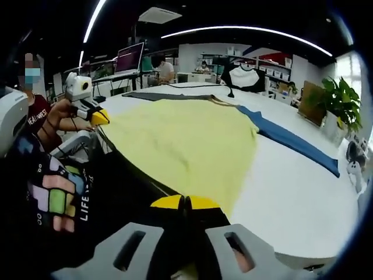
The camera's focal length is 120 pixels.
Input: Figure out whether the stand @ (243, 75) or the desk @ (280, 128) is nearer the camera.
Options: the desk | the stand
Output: the desk
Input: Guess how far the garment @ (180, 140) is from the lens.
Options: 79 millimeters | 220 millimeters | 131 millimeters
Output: 220 millimeters
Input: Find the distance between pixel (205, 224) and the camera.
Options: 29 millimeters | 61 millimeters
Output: 61 millimeters
